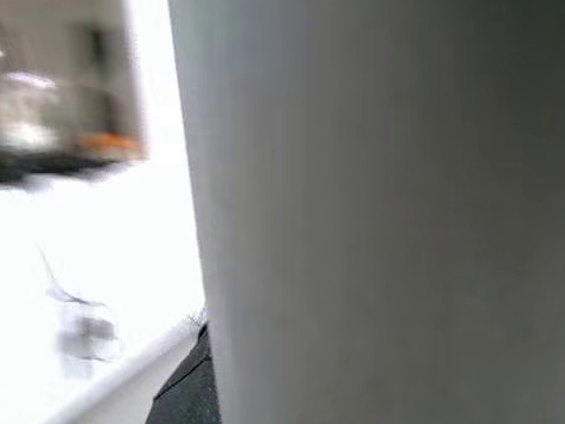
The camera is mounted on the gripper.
<question>Quick one: depth of the surface at x=298, y=83?</question>
<answer>4.1 cm</answer>
<question>Depth to the surface at x=532, y=149, please.</question>
<answer>3.7 cm</answer>
<question>What distance separates the surface at x=311, y=41 from the camera?</question>
<answer>3.9 cm</answer>
<question>Depth of the surface at x=452, y=41 from the viewer?</question>
<answer>3.6 cm</answer>
